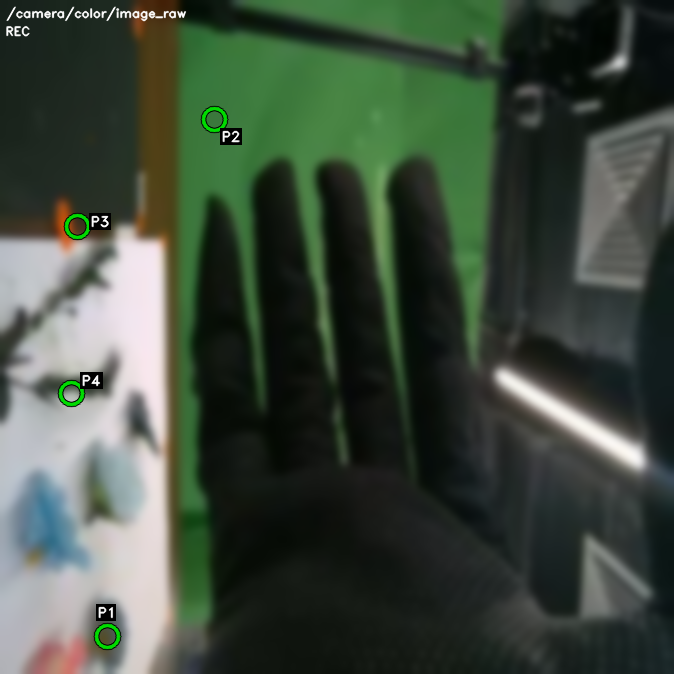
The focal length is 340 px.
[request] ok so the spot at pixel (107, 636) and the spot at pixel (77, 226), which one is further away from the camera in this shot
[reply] spot at pixel (107, 636)
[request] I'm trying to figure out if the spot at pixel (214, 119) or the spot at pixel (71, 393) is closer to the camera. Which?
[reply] spot at pixel (71, 393)
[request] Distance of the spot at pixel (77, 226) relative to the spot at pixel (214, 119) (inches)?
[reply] 41.0
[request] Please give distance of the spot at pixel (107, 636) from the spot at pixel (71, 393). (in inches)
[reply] 5.1
